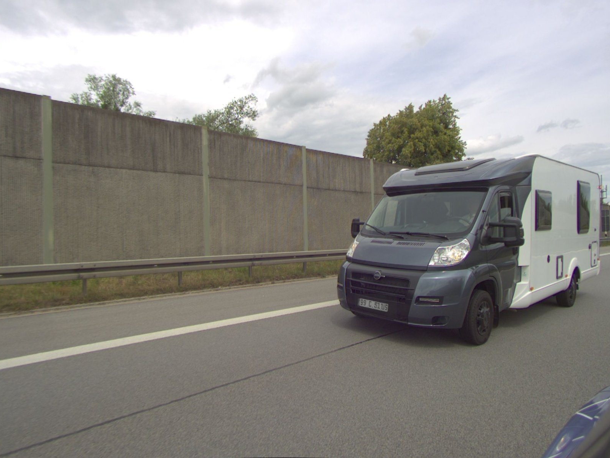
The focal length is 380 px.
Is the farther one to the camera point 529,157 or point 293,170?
point 293,170

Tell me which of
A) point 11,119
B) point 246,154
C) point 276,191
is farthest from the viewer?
point 276,191

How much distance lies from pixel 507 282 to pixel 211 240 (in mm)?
7933

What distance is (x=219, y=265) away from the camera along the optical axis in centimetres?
893

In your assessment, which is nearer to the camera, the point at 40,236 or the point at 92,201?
the point at 40,236

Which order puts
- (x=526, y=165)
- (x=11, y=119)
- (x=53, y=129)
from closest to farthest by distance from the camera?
(x=526, y=165), (x=11, y=119), (x=53, y=129)

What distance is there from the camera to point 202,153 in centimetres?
1090

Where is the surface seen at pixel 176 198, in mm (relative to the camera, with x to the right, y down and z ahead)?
(-3582, -822, 10309)

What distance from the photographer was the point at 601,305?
7.44m

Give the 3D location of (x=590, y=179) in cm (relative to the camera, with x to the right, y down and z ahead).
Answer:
(576, -96, 799)

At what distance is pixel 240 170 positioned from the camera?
1180 cm

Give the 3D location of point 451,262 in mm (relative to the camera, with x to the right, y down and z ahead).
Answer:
(1846, 402, 4904)

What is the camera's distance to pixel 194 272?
998 centimetres

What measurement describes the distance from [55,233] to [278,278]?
17.9 ft

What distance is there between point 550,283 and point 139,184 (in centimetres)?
911

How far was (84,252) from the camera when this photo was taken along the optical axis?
8.70 meters

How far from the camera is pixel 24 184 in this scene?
7.93m

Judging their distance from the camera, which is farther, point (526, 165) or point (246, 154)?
point (246, 154)

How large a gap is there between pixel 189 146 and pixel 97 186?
108 inches

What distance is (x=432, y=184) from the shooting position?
20.2 feet

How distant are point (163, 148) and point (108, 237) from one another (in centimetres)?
271

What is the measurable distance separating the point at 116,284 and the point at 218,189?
4268 mm

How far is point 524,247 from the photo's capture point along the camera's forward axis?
5762mm
